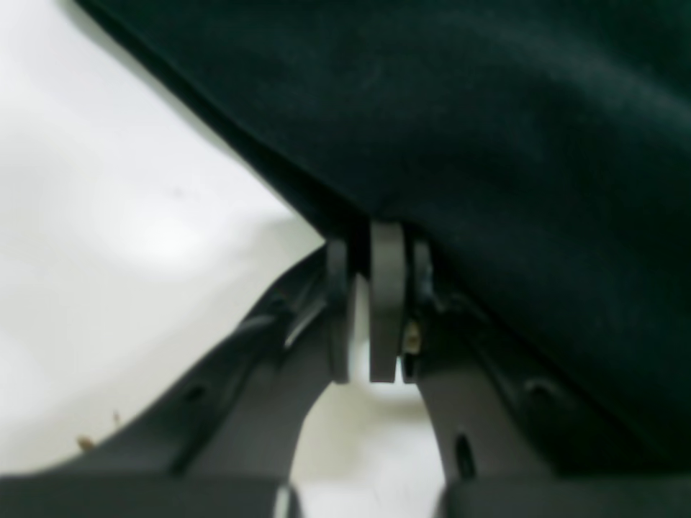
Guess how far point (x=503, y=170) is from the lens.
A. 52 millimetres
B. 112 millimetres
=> B
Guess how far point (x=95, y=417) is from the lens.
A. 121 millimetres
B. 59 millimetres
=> A
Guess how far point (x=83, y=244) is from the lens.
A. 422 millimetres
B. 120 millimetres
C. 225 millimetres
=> B
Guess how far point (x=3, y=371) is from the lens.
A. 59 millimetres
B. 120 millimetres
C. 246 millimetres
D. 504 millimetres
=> B
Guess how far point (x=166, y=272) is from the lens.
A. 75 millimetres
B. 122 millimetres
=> B
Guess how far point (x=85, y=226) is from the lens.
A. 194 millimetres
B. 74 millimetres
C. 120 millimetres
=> C
